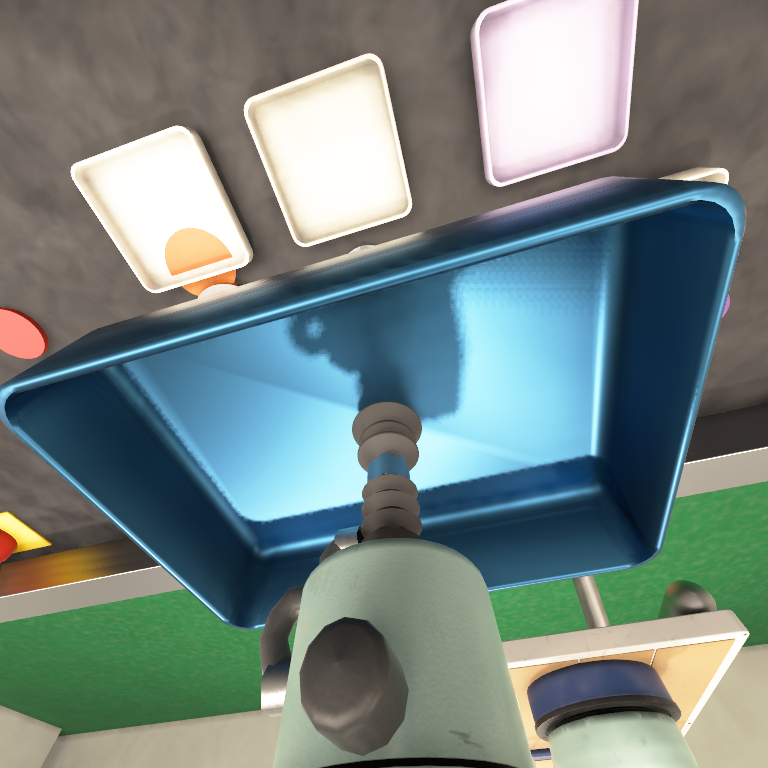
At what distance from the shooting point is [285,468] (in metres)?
0.135

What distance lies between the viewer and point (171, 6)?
225 mm

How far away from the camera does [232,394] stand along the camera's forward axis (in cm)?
11.7

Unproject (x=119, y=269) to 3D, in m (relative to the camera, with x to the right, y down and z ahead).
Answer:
(-0.236, -0.102, 0.312)

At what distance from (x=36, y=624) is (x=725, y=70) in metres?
3.754

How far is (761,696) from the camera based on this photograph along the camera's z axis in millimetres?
2531

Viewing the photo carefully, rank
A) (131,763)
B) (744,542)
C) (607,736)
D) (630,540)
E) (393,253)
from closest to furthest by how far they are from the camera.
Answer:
(393,253) < (630,540) < (607,736) < (744,542) < (131,763)

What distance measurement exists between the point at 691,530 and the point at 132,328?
104.68 inches

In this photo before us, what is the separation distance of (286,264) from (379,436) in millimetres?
254

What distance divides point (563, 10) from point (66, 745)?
237.49 inches

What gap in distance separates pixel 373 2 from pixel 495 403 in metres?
0.277

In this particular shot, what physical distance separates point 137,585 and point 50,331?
0.357m

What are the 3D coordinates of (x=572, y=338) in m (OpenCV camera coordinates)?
(0.058, -0.014, 0.108)

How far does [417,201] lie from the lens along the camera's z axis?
28.8 centimetres

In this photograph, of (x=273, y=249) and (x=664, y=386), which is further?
(x=273, y=249)

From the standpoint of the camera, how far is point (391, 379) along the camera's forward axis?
115 millimetres

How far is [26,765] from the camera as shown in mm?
3153

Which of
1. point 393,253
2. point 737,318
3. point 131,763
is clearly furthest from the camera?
point 131,763

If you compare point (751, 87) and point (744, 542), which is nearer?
point (751, 87)

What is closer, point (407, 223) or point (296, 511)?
point (296, 511)

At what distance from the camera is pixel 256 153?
26.8cm

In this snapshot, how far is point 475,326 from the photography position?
105 millimetres

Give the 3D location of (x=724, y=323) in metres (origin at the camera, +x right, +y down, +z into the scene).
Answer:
(0.344, -0.061, 0.353)
